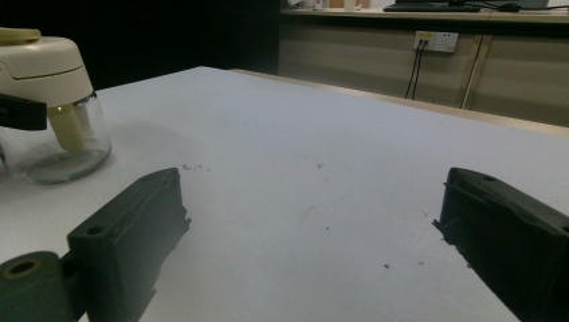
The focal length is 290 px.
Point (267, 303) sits 16.1 centimetres from the camera.
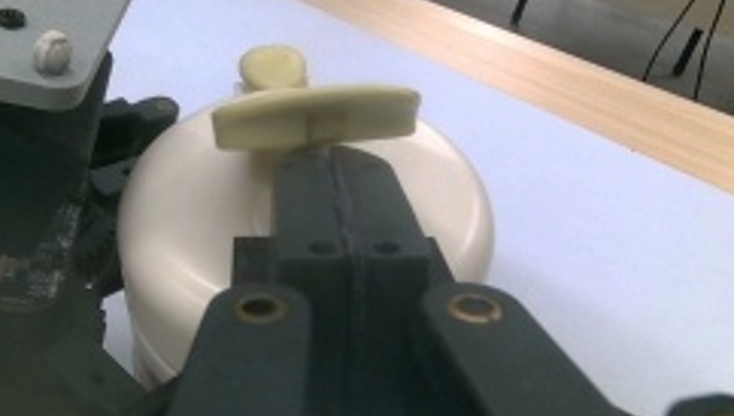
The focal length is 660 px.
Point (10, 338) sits 11.4 centimetres from the camera.
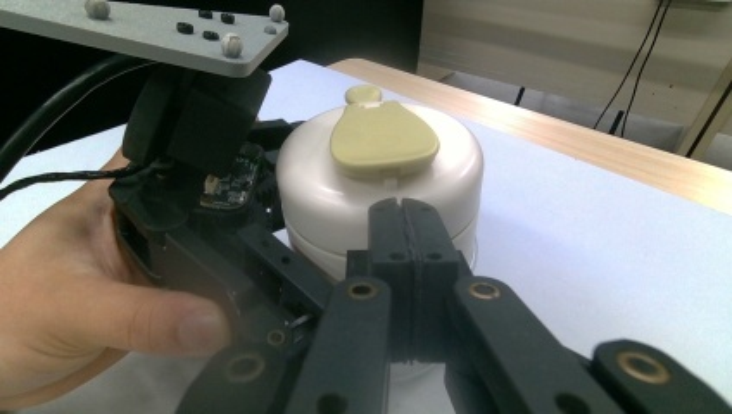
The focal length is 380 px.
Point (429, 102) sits 47.1 centimetres from the camera.
